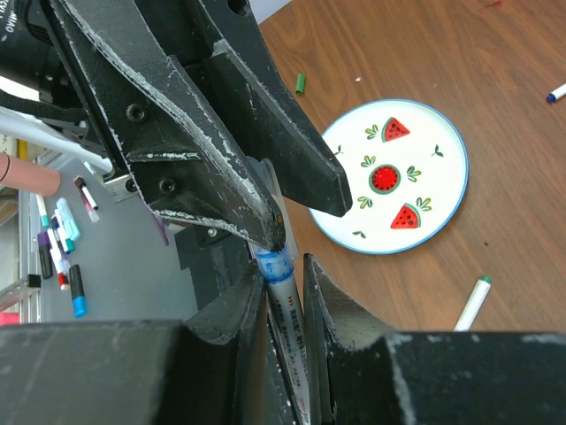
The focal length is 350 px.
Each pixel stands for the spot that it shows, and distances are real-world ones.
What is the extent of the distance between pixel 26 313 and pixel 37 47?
0.782m

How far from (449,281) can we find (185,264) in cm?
39.7

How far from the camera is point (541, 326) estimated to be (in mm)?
348

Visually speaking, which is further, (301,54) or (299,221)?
(301,54)

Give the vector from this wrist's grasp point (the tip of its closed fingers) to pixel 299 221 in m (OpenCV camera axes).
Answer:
(0.015, -0.012, 0.352)

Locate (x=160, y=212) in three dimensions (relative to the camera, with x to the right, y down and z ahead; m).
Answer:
(-0.051, -0.002, 0.137)

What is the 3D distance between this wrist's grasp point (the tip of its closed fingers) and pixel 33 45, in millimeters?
166

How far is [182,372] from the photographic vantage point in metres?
0.037

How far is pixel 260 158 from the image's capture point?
12.6cm

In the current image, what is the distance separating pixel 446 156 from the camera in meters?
0.419

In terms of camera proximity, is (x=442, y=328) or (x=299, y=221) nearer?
(x=442, y=328)

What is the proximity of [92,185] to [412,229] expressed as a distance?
655 millimetres

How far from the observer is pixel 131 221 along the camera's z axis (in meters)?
0.656

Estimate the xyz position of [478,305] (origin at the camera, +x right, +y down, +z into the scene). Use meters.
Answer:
(0.204, 0.094, 0.372)

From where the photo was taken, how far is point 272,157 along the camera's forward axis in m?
0.118

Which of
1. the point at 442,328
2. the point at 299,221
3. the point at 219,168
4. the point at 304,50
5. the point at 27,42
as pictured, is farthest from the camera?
the point at 304,50

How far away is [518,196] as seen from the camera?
384 millimetres

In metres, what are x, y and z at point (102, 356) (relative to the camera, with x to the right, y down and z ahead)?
(-0.018, 0.013, 0.032)

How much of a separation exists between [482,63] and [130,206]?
0.620 metres

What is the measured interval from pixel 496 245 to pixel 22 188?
896 mm

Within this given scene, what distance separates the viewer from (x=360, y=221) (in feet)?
1.480

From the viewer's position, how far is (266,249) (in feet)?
0.320

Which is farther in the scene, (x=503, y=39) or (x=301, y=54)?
(x=301, y=54)

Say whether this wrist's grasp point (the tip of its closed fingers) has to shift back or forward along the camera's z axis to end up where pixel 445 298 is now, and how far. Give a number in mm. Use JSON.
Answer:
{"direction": "forward", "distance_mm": 244}

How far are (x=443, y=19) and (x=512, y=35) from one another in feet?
0.302

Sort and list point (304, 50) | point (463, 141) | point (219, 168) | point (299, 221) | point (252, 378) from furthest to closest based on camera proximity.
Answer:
point (304, 50) → point (299, 221) → point (463, 141) → point (219, 168) → point (252, 378)

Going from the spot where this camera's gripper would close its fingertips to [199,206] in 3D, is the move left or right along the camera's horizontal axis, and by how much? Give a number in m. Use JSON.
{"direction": "left", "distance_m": 0.031}
